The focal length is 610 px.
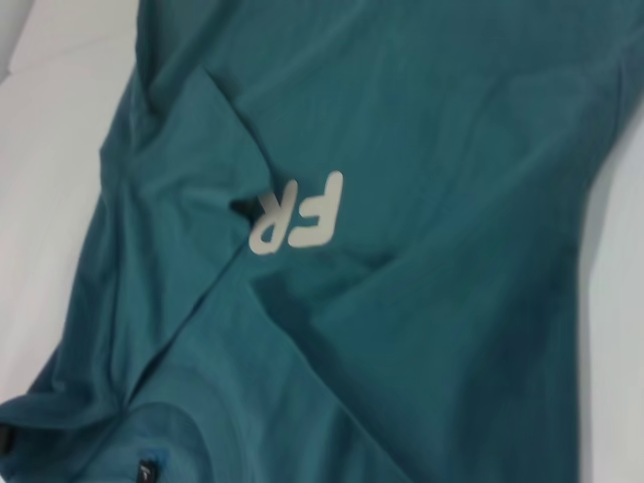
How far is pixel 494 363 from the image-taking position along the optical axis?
0.842ft

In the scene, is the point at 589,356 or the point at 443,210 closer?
the point at 589,356

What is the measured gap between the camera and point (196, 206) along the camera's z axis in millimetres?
435

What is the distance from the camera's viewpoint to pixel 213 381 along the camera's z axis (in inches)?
14.22

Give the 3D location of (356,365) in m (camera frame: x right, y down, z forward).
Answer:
(0.014, 0.060, 0.302)

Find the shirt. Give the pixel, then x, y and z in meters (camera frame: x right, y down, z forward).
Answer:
(403, 151), at (0.042, -0.052, 0.340)

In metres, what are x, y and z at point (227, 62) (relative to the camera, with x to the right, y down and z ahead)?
(-0.080, -0.145, 0.488)

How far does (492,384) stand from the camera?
0.834 feet

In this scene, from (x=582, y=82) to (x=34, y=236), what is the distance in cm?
51.0

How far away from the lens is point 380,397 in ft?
0.943

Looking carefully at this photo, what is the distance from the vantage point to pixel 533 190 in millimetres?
274

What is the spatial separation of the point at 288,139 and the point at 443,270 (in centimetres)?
16.3

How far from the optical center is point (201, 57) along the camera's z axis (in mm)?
515

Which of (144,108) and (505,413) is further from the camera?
(144,108)

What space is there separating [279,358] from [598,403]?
0.539ft

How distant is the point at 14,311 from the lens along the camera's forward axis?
56.2cm

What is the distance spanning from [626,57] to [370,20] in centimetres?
17.5

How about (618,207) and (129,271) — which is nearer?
(618,207)
